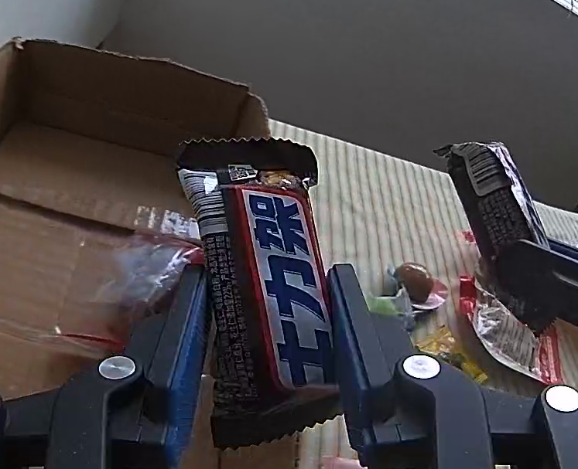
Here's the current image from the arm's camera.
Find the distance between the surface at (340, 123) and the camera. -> Somewhere near 856 millimetres.
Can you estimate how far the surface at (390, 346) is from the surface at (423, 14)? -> 764 millimetres
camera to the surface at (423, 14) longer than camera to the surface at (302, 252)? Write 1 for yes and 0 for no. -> 1
